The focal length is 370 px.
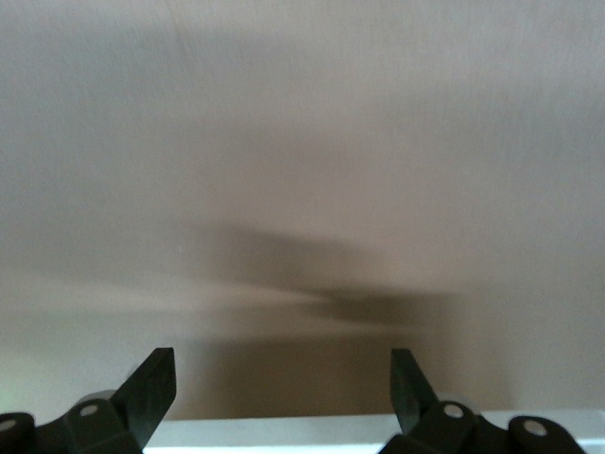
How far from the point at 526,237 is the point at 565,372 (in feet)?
0.335

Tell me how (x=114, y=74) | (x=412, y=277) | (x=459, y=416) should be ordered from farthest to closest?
(x=412, y=277) → (x=114, y=74) → (x=459, y=416)

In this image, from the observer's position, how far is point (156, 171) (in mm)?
189

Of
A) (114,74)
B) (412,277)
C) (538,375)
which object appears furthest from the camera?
(538,375)

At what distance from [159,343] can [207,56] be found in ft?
0.611

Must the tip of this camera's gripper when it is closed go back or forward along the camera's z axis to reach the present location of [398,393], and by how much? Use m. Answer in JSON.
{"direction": "back", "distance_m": 0.028}

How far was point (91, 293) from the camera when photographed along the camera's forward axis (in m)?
0.234

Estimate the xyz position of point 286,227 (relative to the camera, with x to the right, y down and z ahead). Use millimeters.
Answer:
(-10, -2, 195)

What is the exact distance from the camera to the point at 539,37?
0.143m

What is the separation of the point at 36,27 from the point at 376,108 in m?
0.156

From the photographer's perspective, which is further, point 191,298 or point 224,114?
point 191,298

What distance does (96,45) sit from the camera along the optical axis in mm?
163

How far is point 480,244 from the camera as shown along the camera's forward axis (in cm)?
18.7

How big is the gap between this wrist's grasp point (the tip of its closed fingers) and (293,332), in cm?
6.6

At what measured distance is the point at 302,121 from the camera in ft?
0.554

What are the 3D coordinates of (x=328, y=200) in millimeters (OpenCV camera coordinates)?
(12, -15, 186)

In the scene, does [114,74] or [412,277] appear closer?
[114,74]

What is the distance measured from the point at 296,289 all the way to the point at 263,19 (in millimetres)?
138

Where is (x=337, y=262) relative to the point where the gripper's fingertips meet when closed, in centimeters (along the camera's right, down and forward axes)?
(2.8, -4.5, 3.8)

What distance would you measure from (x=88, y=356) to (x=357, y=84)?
25.8 centimetres

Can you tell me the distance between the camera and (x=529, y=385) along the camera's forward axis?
229mm

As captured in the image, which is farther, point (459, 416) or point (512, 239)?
point (512, 239)

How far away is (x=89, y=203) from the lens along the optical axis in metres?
0.203

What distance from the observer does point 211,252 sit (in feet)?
0.684

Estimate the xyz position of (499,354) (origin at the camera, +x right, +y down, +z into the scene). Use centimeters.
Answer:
(11.7, 7.4, 22.0)

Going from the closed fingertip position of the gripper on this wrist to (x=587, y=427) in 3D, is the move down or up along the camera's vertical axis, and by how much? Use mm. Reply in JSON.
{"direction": "down", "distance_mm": 20}

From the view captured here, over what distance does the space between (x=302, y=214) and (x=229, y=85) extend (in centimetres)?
7.1
